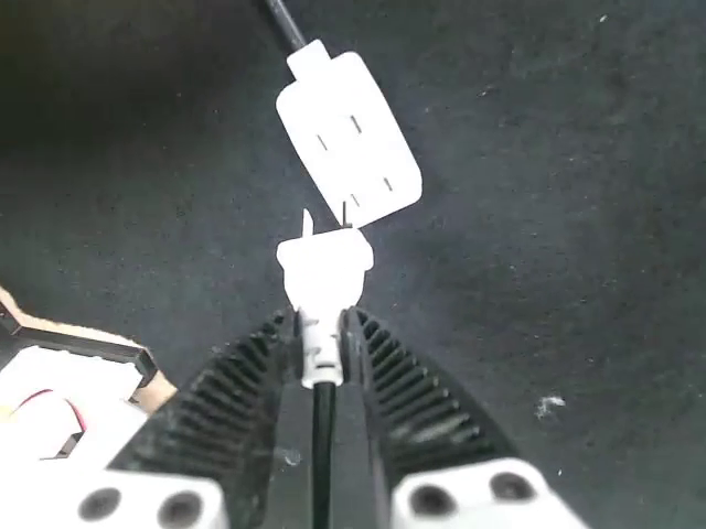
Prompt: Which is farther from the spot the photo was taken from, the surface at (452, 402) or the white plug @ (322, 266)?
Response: white plug @ (322, 266)

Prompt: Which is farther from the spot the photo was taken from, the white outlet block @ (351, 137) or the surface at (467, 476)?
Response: white outlet block @ (351, 137)

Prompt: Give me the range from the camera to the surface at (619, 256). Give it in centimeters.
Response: 19

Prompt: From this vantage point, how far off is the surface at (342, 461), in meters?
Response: 0.25

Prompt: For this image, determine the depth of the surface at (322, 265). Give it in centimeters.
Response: 13

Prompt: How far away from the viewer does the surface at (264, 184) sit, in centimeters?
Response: 18

